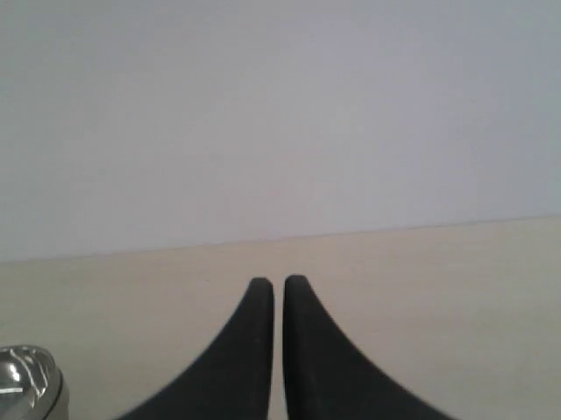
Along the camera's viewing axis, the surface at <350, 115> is 63 cm out.
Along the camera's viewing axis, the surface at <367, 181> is 67 cm out.
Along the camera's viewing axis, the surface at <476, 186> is 64 cm out.
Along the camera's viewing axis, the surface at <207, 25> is 62 cm out.
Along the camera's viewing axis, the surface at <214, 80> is 65 cm out.
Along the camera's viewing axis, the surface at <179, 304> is 59 cm out.
